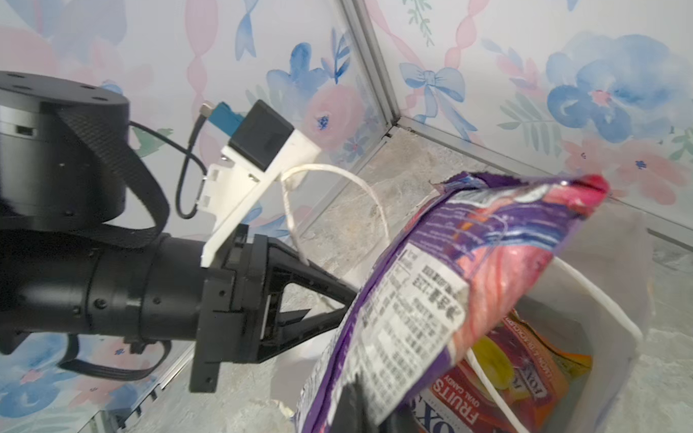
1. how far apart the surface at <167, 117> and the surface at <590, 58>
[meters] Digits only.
0.533
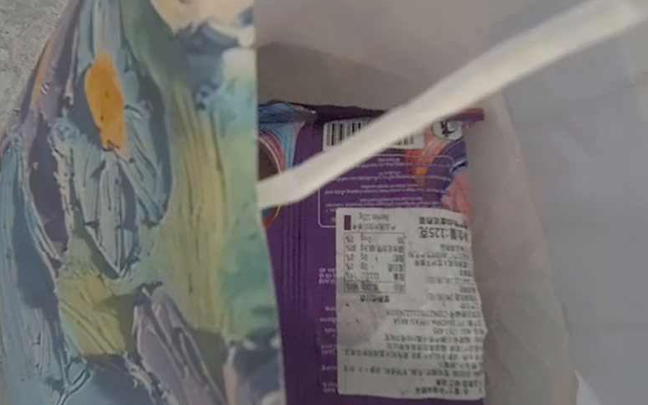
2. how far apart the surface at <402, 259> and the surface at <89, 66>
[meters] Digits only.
0.122
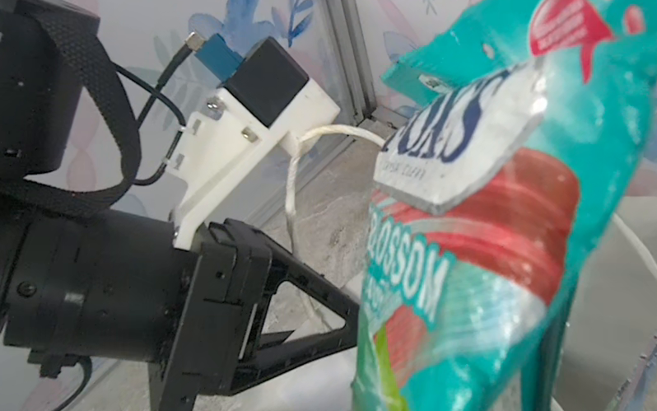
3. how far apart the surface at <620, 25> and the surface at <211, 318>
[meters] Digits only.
0.202
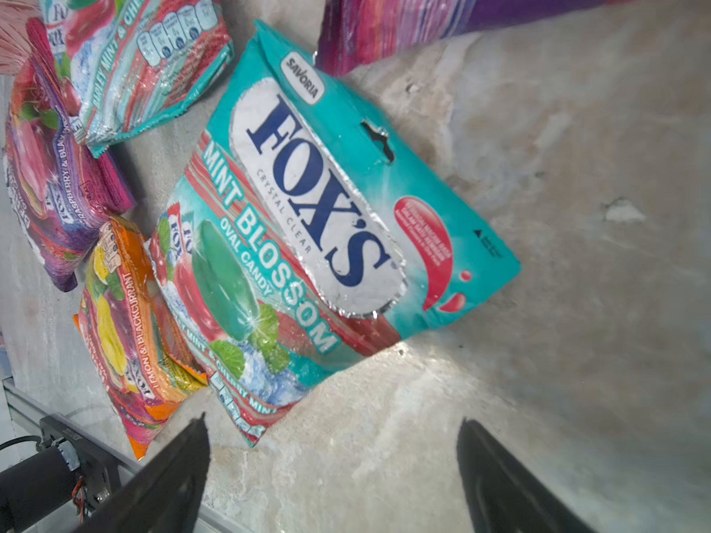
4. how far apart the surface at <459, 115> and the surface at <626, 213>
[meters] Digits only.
0.056
